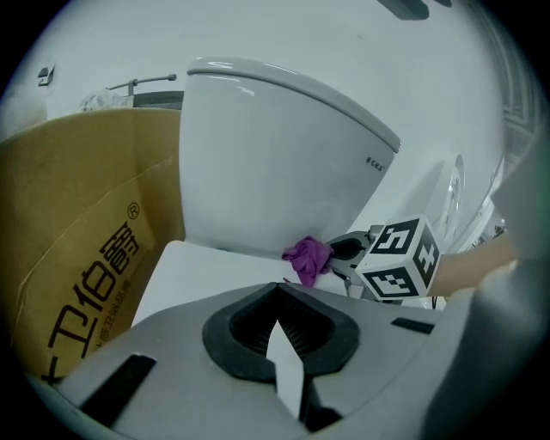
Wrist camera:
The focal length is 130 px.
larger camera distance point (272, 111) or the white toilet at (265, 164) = The white toilet at (265, 164).
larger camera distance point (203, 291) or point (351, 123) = Point (203, 291).
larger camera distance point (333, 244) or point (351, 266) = Point (333, 244).
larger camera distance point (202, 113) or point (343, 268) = Point (343, 268).
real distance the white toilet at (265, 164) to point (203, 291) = 8.4 inches.
